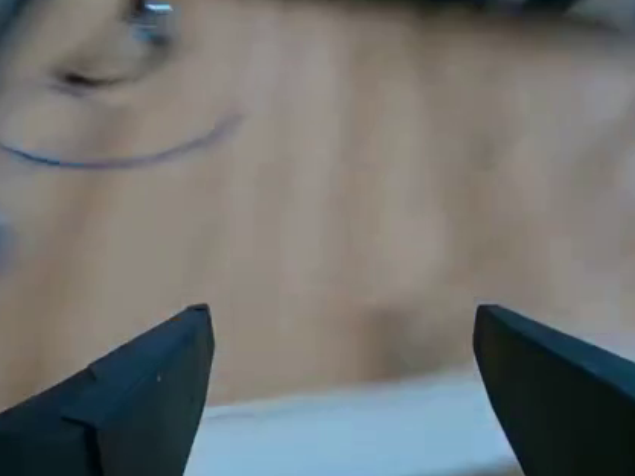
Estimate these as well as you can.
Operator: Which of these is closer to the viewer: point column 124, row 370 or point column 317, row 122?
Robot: point column 124, row 370
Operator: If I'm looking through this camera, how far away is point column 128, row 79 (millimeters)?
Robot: roughly 423 millimetres
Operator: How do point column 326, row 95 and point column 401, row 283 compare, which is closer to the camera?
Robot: point column 401, row 283
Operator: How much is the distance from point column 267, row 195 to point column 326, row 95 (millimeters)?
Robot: roughly 134 millimetres
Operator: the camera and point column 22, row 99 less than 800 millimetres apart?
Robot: yes
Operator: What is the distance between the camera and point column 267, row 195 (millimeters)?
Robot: roughly 368 millimetres
